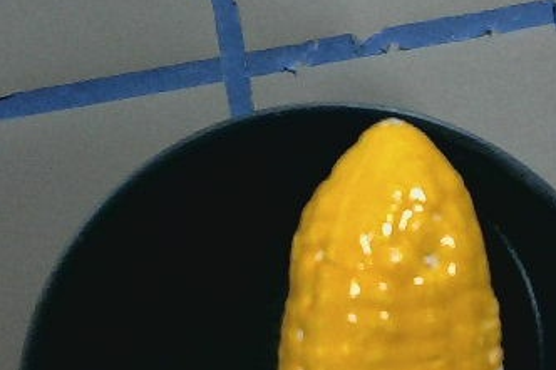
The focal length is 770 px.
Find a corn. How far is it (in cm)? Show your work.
Pixel: (389, 342)
Edges: (282, 333), (500, 329)
Size in pixels = sqrt((500 - 282)^2 + (333 - 329)^2) = 218 px
Physical size: about 5.6 cm
Distance from the camera = focal length * physical size / size in pixels = 770 * 5.6 / 218 = 19.8 cm
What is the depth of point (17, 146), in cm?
30.9
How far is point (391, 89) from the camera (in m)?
0.30
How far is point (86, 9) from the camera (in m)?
0.31
